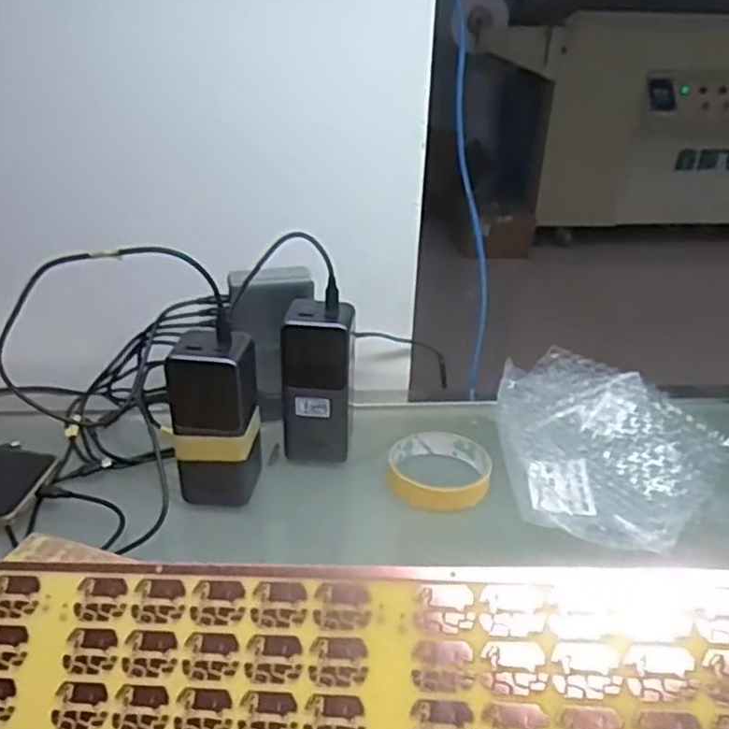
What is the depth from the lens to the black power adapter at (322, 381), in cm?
59.0
